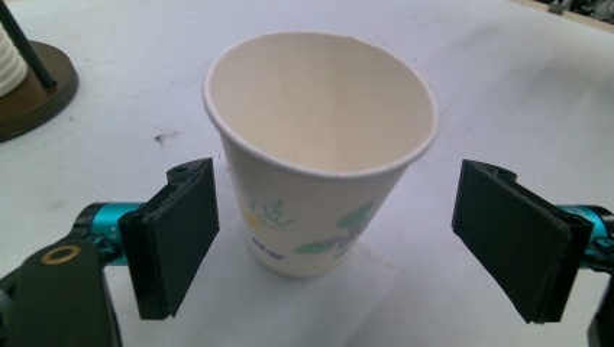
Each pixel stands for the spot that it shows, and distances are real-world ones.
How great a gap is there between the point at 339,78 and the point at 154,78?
0.16 meters

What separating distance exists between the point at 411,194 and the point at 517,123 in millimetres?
125

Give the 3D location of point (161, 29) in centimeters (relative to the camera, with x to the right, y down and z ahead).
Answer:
(-12.8, -12.7, 27.5)

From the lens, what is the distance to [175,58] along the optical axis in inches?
9.73

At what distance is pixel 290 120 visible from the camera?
0.13m

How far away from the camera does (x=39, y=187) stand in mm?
156

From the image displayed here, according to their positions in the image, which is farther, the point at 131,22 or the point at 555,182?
the point at 131,22

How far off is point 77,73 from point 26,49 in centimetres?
5.0

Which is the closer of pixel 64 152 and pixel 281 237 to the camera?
pixel 281 237

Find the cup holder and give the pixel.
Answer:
(29,90)

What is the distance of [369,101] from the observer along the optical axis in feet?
0.40

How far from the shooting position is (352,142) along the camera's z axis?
13.4 cm

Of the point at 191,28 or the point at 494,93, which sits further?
the point at 191,28

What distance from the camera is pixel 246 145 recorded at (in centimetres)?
7.5

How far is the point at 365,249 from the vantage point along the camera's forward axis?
0.495 ft

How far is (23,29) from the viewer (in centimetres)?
25.2

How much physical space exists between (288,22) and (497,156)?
0.738 feet

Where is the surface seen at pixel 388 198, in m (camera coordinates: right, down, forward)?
(0.045, 0.014, 0.173)
